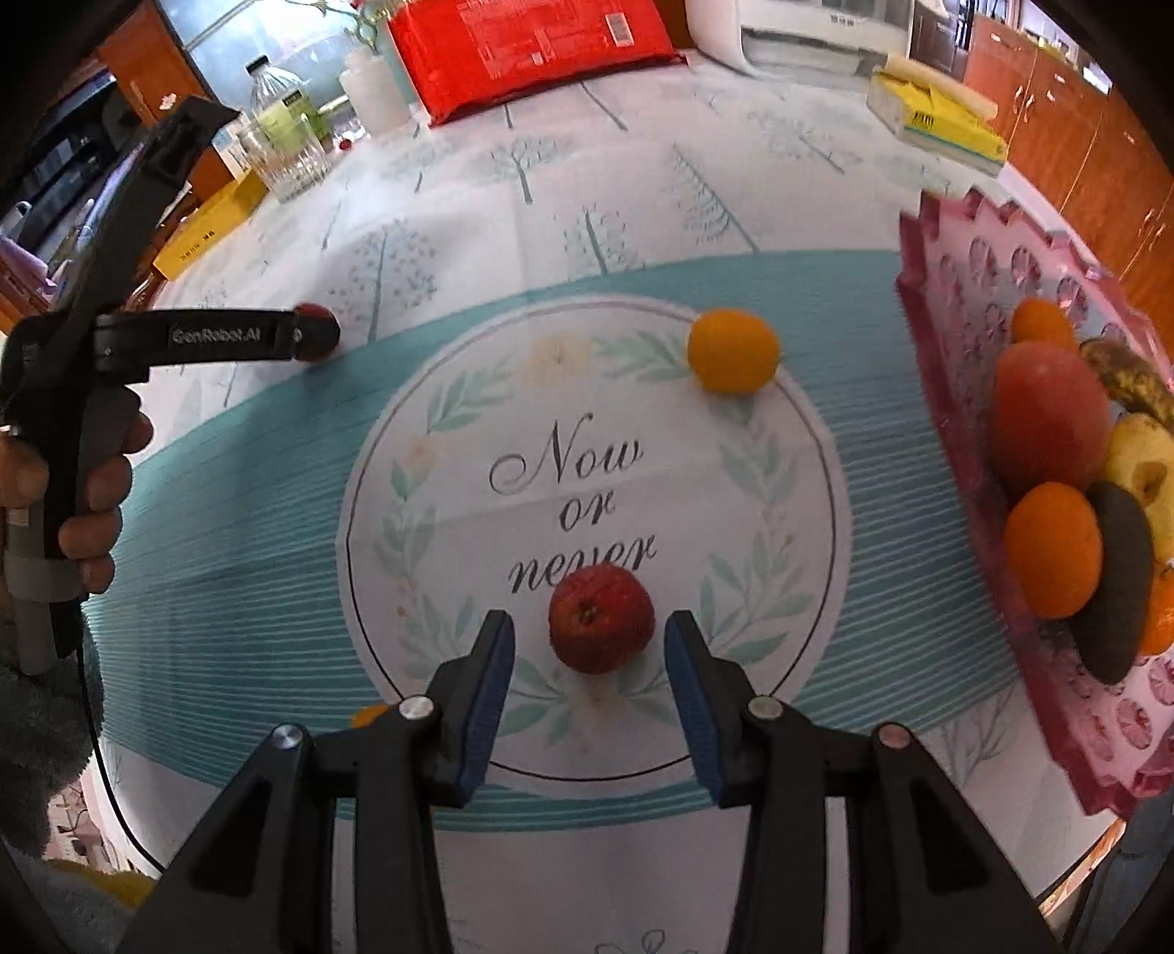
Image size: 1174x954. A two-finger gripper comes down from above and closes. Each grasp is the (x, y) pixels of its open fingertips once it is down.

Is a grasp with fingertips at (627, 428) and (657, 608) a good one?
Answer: No

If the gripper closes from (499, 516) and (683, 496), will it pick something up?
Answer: No

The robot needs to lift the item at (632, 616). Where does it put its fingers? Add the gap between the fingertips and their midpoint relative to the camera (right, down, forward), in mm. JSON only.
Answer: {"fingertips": [[528, 623], [677, 620]], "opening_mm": 48, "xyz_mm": [4, 37, 139]}

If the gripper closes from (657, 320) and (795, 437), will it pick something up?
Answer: Yes

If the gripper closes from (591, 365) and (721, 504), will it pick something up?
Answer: No

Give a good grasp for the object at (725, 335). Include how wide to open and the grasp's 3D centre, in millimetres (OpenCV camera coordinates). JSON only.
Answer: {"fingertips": [[695, 315], [760, 431]], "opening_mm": 59, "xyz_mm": [53, -53, 162]}

